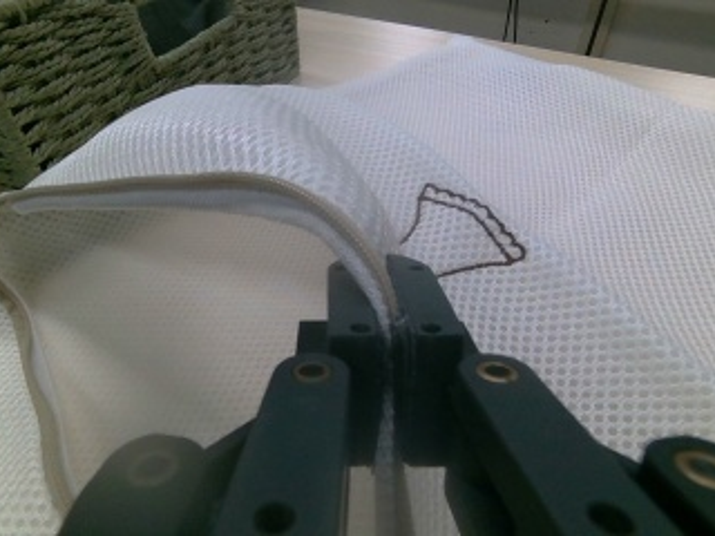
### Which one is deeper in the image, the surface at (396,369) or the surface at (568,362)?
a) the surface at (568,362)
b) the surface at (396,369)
a)

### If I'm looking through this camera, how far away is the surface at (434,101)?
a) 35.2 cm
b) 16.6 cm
a)

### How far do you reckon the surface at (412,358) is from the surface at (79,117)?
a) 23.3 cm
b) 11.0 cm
a)

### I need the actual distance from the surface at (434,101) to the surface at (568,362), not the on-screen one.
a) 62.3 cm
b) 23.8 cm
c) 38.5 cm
b)

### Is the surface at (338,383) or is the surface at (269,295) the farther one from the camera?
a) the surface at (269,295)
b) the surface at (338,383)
a)

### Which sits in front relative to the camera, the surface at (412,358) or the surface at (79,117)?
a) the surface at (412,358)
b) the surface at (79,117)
a)

